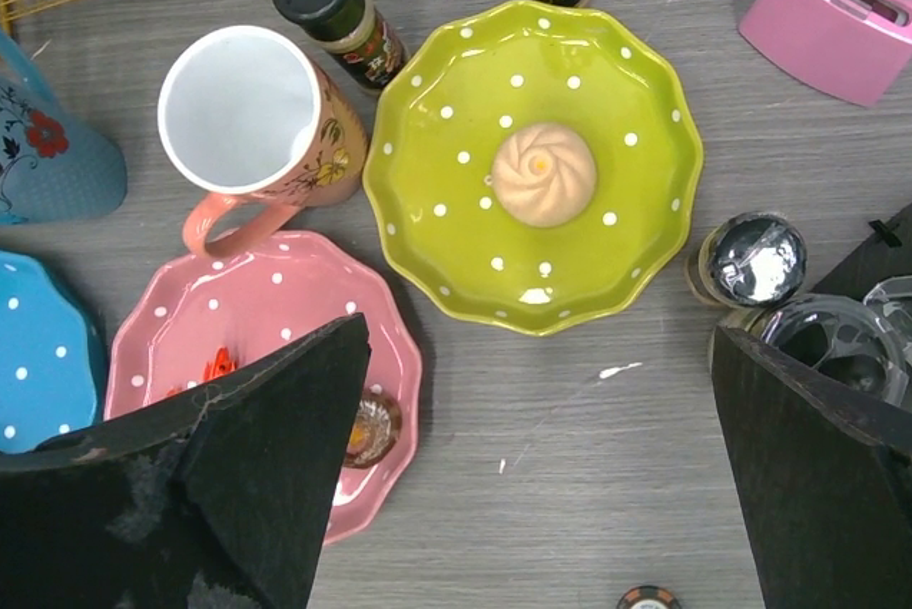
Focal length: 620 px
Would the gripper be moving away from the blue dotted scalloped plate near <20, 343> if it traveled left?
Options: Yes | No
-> No
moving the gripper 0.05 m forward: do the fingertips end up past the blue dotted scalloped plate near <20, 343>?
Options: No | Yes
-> No
